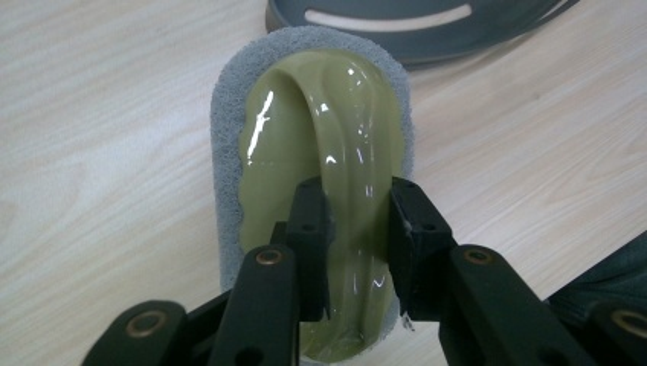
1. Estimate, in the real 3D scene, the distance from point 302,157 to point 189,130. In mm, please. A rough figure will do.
126mm
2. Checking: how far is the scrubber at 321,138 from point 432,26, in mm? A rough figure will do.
180mm
